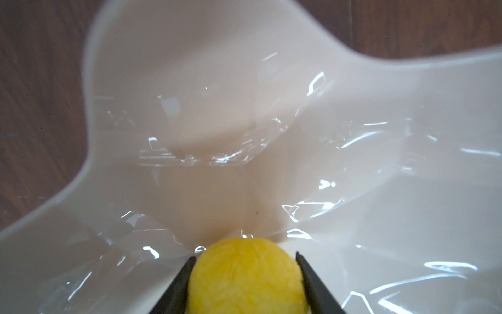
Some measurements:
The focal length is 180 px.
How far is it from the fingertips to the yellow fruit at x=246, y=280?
I'd put it at 0.029 meters.

